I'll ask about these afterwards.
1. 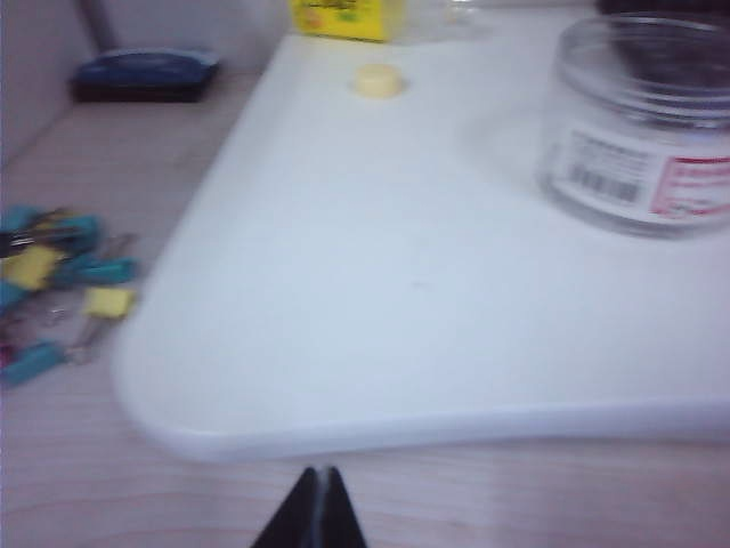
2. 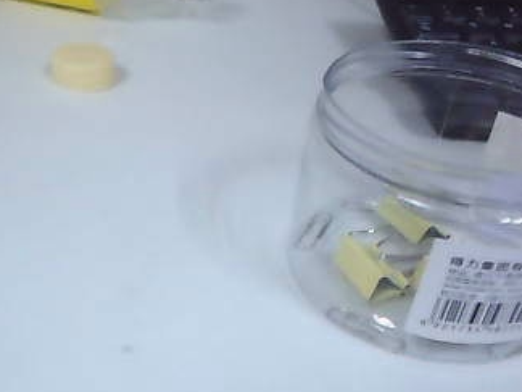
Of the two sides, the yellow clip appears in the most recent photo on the right.
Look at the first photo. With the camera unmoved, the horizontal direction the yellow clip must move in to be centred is right.
